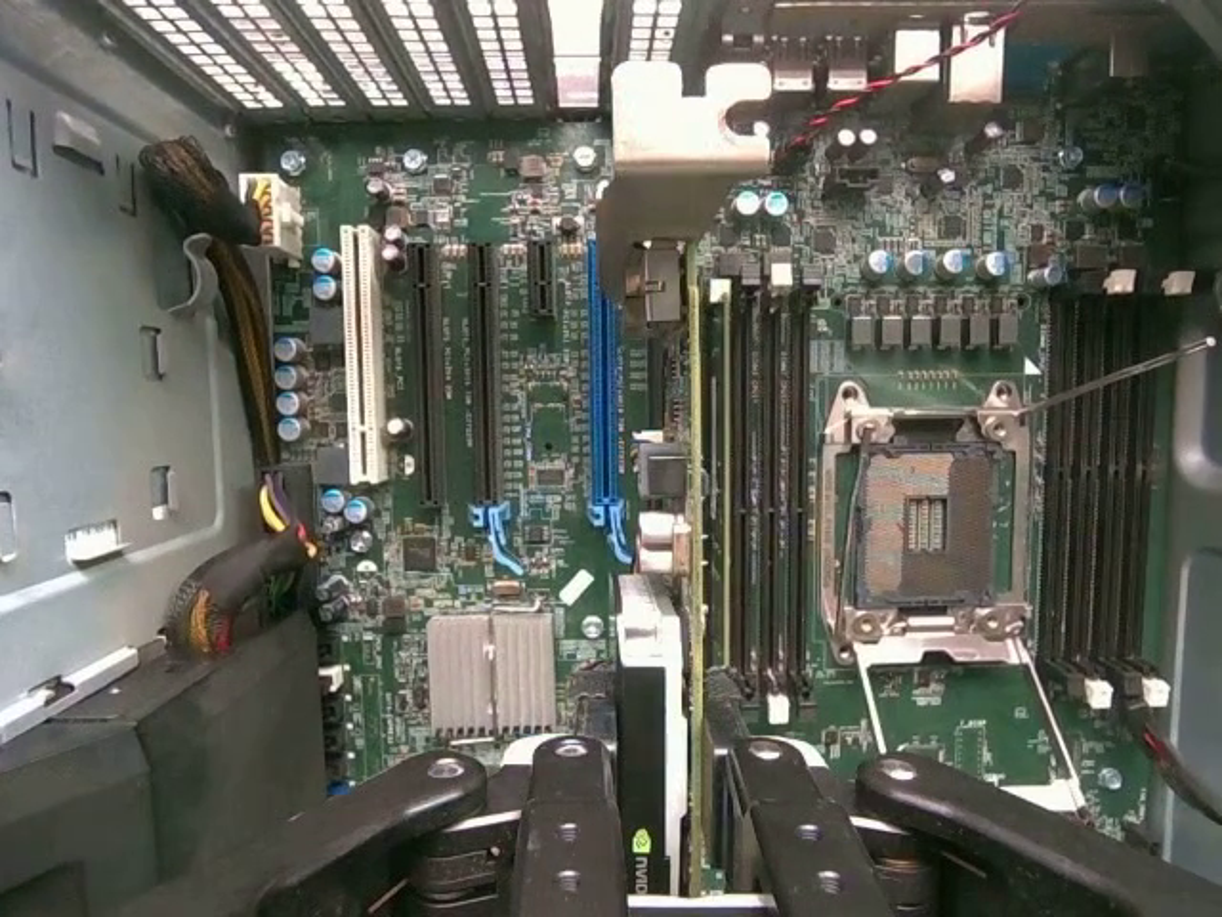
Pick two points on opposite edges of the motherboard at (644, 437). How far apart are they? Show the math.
Physical span ≈ 31.4 cm
Endpoints: (282, 423), (1161, 457)
Span in the image = √((1161 − 282)² + (457 − 423)²) = 880 px
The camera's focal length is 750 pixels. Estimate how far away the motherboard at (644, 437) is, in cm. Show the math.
Depth = focal length × physical span / span in the image = 750 × 31.4 / 880 = 26.8 cm
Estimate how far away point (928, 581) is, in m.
0.272
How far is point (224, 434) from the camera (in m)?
0.243
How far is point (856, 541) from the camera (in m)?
0.271
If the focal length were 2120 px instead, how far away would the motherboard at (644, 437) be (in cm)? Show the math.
Depth = focal length × physical span / span in the image = 2120 × 31.4 / 880 = 75.6 cm
